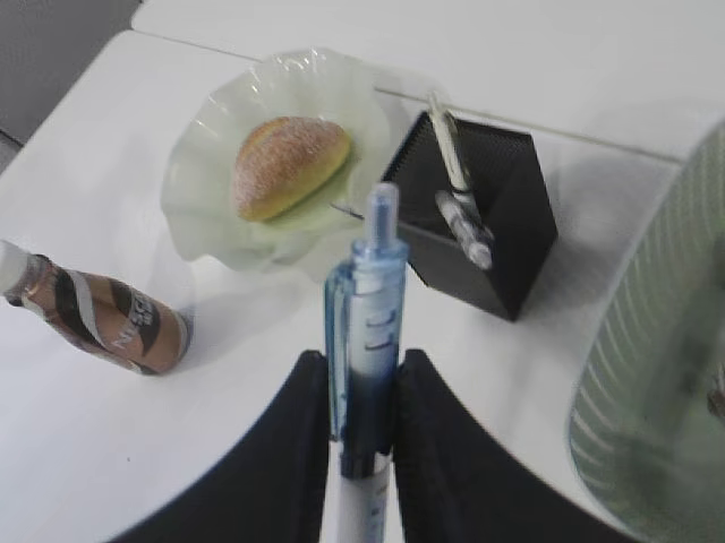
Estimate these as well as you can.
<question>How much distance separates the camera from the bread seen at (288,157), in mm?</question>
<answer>About 444 mm</answer>
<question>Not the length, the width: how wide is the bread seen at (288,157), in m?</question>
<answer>About 0.070 m</answer>
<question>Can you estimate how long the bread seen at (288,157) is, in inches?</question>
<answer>About 4.2 in</answer>
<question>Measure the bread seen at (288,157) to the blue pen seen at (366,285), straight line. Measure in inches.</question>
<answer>About 14.1 in</answer>
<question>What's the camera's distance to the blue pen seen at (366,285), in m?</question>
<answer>About 0.100 m</answer>
